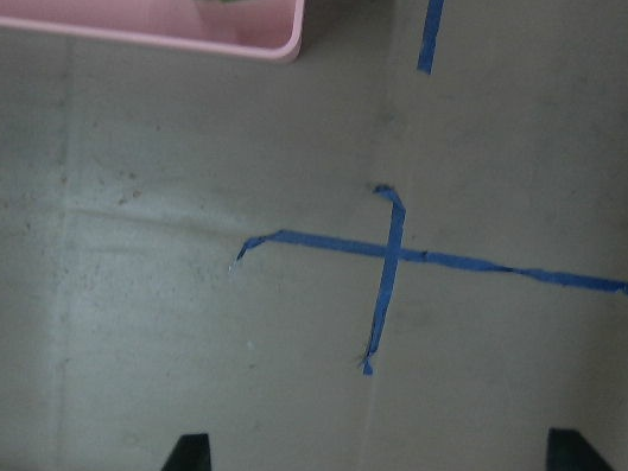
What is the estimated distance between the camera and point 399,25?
15.38 inches

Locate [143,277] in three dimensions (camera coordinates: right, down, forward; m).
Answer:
(-0.132, 0.032, 0.433)

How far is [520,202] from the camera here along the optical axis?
16.01 inches

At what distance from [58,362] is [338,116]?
29.5 centimetres

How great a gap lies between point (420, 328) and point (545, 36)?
231 millimetres

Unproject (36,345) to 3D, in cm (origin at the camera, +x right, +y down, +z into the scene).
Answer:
(-22.2, 8.8, 44.7)

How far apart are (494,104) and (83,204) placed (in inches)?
12.36

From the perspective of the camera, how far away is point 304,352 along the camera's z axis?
436mm

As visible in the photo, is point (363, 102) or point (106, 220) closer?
point (363, 102)

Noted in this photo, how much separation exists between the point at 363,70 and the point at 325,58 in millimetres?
28

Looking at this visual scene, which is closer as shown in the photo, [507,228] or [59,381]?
[507,228]

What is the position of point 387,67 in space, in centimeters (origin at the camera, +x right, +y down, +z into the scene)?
(5.3, -12.1, 39.6)

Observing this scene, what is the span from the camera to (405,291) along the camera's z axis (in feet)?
1.388

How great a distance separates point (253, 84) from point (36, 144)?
169 mm

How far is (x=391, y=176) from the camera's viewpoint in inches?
16.09

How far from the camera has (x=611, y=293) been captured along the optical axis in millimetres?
414

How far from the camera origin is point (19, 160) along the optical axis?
42.3 cm

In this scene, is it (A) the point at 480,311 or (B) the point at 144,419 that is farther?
(B) the point at 144,419

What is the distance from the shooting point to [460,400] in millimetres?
436

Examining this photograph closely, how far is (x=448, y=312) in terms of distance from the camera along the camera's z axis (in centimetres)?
42.4

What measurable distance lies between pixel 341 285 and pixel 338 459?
0.486 feet
